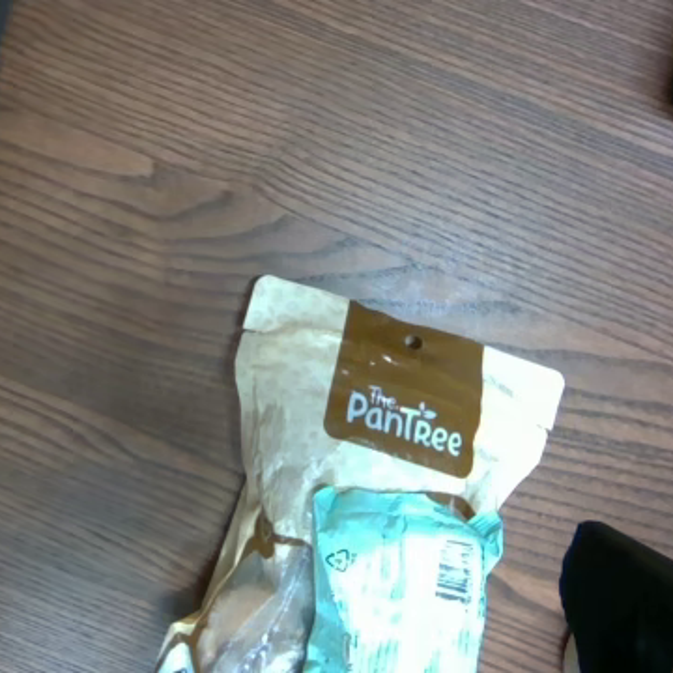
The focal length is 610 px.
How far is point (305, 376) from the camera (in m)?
0.259
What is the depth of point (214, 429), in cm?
29.1
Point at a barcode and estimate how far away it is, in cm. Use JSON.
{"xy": [453, 578], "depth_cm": 23.6}
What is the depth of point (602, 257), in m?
0.287
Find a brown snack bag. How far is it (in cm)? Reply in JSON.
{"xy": [387, 408], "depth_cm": 25.8}
